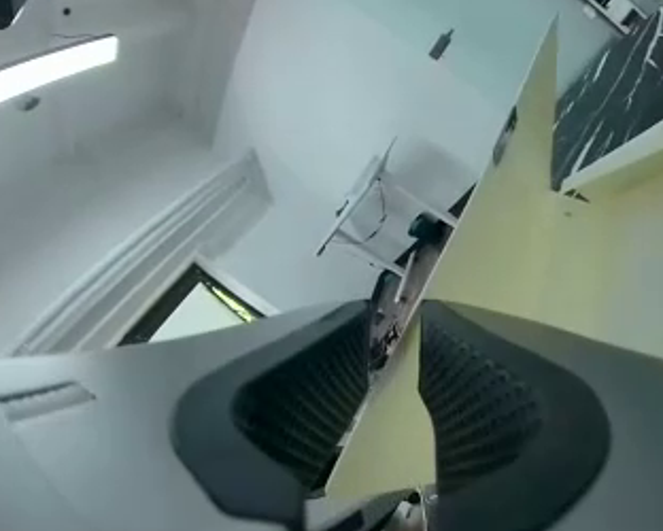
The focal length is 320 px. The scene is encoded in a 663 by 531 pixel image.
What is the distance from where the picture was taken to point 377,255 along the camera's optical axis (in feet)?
10.04

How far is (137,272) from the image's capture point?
2620mm

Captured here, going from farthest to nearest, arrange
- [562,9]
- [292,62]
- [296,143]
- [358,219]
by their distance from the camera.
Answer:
[358,219] → [296,143] → [292,62] → [562,9]

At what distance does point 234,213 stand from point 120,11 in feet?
6.95

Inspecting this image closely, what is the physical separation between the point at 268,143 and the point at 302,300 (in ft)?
4.98

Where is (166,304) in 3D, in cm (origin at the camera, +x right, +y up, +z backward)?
(-143.4, -40.3, -289.8)

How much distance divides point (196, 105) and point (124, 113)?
0.74 meters

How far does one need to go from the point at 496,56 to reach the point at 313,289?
260.3 cm

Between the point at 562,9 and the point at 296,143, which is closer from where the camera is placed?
the point at 562,9

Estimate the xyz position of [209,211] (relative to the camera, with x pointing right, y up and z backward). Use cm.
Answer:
(-119.2, 47.1, -311.7)

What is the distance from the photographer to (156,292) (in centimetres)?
272.3

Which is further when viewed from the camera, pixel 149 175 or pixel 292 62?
pixel 149 175

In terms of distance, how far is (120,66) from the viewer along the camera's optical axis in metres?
2.33

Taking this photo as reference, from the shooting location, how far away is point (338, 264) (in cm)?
348.7

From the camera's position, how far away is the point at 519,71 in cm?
149.0

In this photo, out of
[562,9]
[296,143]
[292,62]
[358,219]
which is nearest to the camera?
[562,9]

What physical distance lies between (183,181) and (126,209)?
2.016 feet

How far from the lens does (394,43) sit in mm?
1716

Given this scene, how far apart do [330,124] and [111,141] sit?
2.22 meters

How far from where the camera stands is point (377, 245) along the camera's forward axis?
3290 mm

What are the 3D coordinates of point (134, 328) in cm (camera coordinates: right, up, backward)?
(-161.6, -59.9, -269.4)

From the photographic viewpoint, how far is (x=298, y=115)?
2.52 meters
